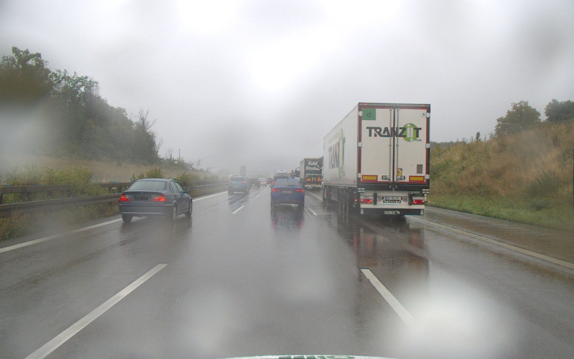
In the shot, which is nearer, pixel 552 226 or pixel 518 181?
pixel 552 226

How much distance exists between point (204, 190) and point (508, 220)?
1092 inches

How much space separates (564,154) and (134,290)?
26014 mm

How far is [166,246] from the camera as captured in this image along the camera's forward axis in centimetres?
1506

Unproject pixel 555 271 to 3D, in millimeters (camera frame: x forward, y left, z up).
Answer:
(8188, -4484, -1533)

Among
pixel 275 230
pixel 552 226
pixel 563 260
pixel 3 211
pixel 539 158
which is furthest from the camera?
pixel 539 158

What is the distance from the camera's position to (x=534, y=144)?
30737 mm

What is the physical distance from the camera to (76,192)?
16463 mm

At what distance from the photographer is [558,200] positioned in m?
21.5

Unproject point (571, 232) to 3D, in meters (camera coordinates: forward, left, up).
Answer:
(14.94, -8.65, -1.66)

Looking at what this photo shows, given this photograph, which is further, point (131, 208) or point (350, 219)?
point (350, 219)

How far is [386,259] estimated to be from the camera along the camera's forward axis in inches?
669

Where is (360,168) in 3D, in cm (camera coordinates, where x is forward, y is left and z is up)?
(1706, -242, 26)

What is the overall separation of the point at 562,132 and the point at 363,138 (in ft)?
62.3

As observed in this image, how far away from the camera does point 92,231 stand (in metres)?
13.4

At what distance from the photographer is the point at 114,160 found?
1493cm

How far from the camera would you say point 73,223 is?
15348 mm

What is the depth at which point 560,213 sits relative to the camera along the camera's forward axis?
1985cm

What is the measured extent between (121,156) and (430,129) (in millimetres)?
10440

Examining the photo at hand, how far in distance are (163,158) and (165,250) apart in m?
2.75

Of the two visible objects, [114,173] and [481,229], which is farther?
[481,229]

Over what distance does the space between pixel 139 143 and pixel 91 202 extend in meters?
3.61

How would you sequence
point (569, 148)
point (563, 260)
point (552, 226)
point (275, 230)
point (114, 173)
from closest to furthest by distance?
point (563, 260)
point (114, 173)
point (552, 226)
point (275, 230)
point (569, 148)
